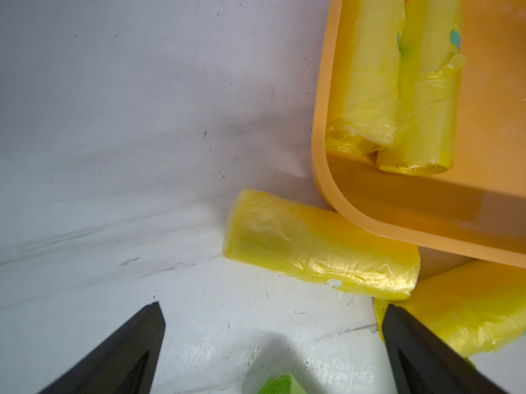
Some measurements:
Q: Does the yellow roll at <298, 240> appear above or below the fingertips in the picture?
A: above
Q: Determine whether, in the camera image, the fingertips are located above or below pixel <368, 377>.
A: above
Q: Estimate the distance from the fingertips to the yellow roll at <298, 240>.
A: 6 cm
